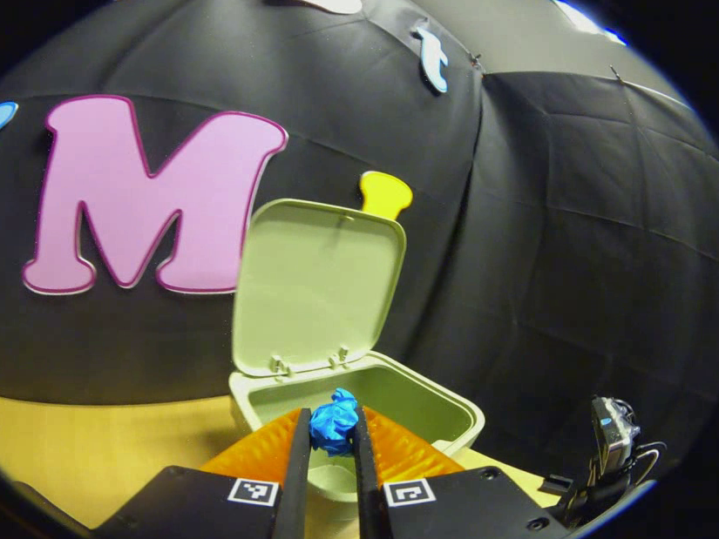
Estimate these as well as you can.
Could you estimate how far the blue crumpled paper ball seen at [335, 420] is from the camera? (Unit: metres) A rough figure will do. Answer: 0.11 metres.
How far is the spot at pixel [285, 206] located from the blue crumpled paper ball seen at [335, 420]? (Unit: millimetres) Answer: 179 millimetres.
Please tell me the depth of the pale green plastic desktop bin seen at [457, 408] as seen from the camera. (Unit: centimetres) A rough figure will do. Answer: 25 centimetres.
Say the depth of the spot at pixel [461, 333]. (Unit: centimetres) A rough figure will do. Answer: 71 centimetres.
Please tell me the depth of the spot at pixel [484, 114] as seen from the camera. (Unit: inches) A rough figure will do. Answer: 24 inches.
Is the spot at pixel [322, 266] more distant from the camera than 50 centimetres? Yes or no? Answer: No.
